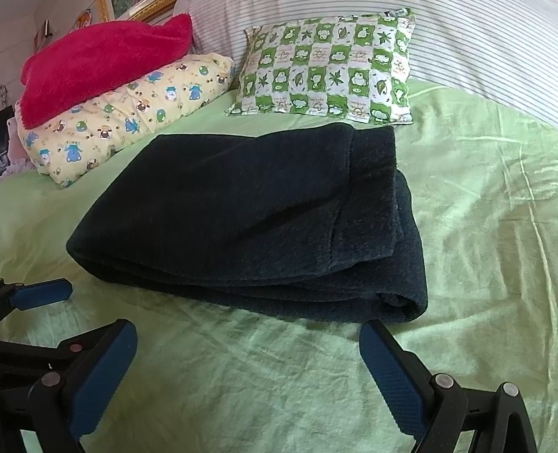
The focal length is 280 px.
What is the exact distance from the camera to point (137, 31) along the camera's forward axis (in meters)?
0.446

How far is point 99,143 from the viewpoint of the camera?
41.6 cm

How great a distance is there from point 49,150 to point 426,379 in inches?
21.88

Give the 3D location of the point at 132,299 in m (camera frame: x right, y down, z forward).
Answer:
(-0.106, 0.053, 0.178)

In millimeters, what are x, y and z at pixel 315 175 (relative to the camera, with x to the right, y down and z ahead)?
(22, -31, 168)

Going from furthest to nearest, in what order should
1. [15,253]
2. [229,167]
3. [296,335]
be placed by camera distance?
[15,253] > [229,167] > [296,335]

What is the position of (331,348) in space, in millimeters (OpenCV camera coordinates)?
(30, 66, 141)

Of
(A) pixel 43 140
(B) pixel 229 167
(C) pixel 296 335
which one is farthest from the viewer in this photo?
(A) pixel 43 140

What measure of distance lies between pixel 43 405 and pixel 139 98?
57.3 centimetres

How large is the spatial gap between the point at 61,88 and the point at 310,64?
0.454 m

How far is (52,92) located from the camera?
0.337 metres

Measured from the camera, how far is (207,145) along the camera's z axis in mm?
219

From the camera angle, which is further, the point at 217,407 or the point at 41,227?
the point at 41,227

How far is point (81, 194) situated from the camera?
0.358m

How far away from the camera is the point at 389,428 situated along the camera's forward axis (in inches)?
3.94

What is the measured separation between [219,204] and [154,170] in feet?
0.261

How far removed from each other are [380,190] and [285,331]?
0.095 metres

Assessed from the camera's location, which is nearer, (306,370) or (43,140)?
(306,370)

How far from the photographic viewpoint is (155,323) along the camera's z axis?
160mm

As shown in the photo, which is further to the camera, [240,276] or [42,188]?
[42,188]

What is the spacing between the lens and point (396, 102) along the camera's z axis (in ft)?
1.224

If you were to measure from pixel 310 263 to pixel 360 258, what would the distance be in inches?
0.93

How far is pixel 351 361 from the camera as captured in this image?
134mm
